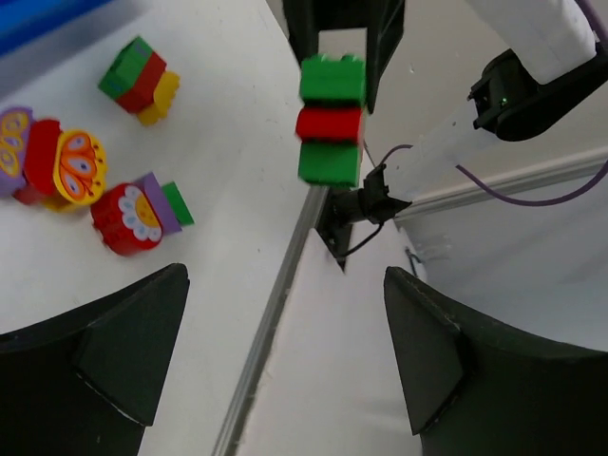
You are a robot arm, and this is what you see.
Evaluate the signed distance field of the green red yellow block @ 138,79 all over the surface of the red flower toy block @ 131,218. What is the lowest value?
Roughly 2.8 in
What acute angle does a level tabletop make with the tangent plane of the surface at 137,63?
Roughly 3°
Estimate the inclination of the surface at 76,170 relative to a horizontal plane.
Roughly 1°
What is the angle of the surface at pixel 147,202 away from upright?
Roughly 90°
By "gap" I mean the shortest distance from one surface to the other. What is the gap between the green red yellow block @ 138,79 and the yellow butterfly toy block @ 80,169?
Roughly 3.0 in
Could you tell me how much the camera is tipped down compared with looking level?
Roughly 30°
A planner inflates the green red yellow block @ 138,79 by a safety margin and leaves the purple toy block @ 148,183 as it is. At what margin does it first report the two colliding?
Roughly 2.7 in
